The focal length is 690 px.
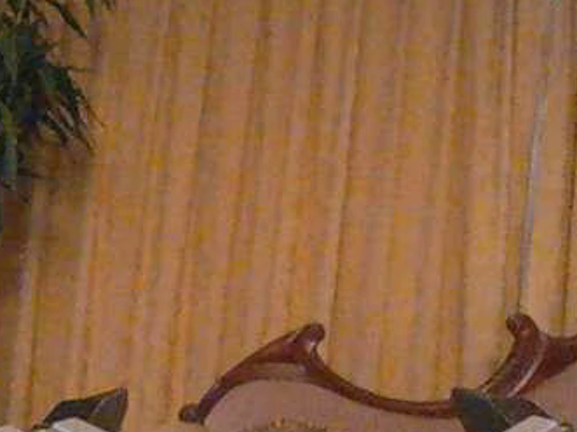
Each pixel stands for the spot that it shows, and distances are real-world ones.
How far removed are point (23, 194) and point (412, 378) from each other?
1.511m

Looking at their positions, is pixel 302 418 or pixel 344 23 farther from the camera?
pixel 344 23

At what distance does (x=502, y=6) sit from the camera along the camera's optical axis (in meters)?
2.458

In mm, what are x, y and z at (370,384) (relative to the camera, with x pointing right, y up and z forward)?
(282, -585, 2376)

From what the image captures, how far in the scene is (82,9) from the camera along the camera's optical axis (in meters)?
2.494

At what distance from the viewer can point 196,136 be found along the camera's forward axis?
96.85 inches

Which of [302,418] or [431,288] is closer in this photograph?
[302,418]

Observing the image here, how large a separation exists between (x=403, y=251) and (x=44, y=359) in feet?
4.391

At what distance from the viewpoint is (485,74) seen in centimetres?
243.6

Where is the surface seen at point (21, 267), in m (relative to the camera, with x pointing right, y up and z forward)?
(-0.964, -0.185, 2.425)

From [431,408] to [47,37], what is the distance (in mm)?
1798

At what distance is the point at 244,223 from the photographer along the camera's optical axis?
7.987ft

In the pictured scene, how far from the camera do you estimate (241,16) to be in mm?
2486

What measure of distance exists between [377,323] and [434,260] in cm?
29.6

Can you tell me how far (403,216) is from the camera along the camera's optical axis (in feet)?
7.942

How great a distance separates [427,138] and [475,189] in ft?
0.784

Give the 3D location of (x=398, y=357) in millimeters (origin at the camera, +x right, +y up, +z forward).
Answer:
(381, -497, 2399)

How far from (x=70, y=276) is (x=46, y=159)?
1.427 ft

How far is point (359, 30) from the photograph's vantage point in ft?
8.097

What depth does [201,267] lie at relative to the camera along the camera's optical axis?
2.434 meters

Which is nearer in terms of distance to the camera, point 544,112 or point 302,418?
point 302,418
